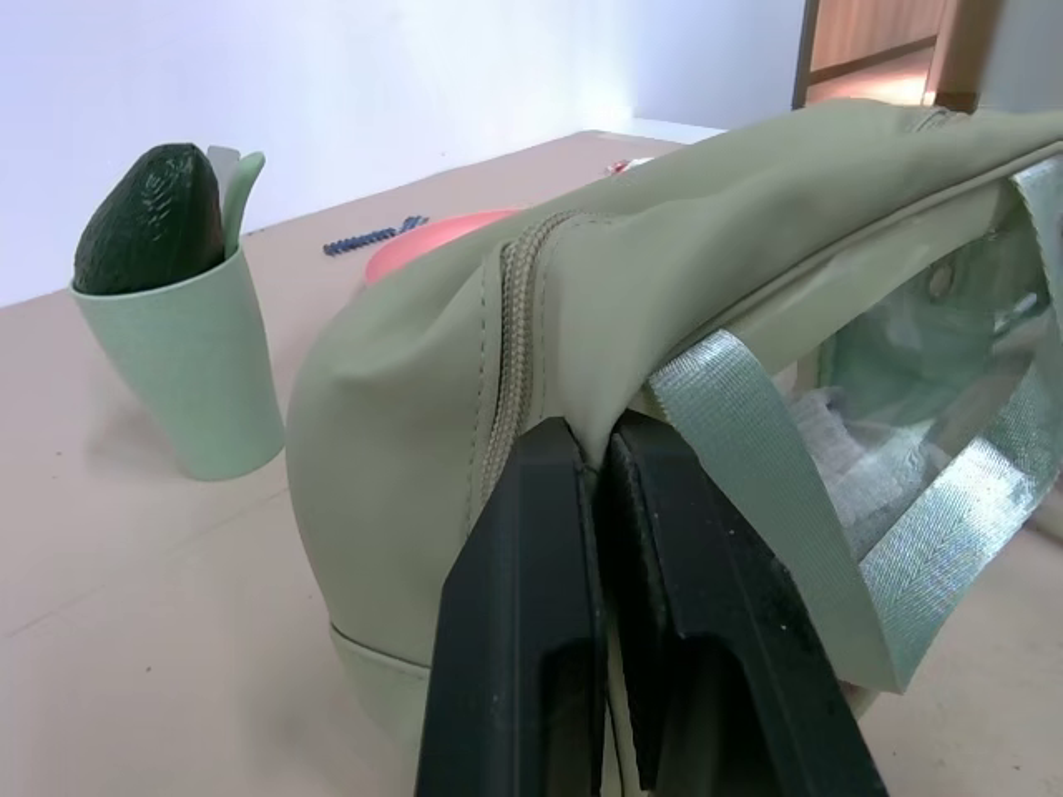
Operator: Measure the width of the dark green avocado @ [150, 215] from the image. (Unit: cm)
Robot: approx. 6 cm
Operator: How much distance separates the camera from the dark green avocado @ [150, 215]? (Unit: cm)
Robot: approx. 26 cm
